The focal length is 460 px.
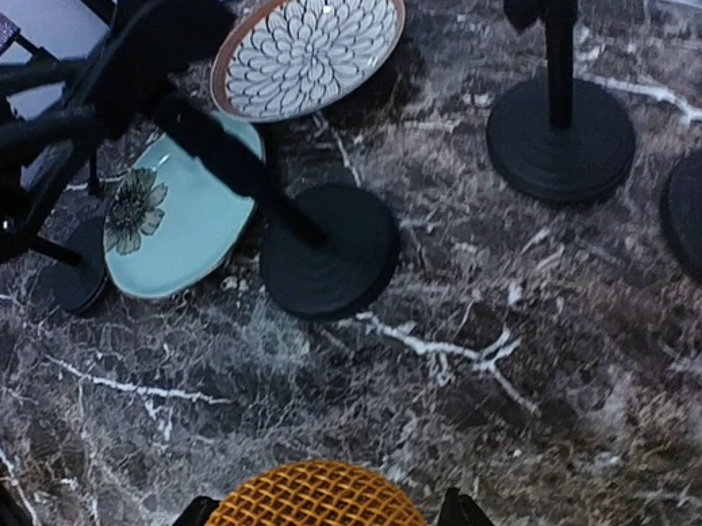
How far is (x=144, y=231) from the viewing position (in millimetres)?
428

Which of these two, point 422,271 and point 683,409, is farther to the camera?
point 422,271

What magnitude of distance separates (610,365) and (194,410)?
0.998ft

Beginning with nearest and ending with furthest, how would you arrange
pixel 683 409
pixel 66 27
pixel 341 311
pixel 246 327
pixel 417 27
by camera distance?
pixel 683 409
pixel 341 311
pixel 246 327
pixel 417 27
pixel 66 27

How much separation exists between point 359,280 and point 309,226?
1.97 inches

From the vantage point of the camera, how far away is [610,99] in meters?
0.294

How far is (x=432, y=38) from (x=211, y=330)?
328 millimetres

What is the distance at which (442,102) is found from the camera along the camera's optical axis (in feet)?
1.195

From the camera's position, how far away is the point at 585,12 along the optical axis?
34.7 centimetres

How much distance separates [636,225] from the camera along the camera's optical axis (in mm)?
271

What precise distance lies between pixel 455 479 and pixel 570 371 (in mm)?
96

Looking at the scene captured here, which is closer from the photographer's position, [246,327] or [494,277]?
[494,277]

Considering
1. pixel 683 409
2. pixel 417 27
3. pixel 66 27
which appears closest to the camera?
pixel 683 409

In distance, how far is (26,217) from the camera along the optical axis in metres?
0.166

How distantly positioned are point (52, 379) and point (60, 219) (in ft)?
0.721

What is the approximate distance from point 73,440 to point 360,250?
13.43 inches

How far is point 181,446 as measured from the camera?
1.094 feet

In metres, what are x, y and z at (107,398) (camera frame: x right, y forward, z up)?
(-0.229, 0.382, -0.126)

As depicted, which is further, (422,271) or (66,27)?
(66,27)

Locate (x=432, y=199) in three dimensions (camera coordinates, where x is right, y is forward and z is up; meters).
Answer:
(0.059, 0.334, 0.047)

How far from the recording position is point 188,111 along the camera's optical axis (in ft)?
0.630

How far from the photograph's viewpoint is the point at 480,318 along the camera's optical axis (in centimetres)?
28.9

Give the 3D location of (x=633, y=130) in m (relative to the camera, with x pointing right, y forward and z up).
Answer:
(0.201, 0.280, 0.096)
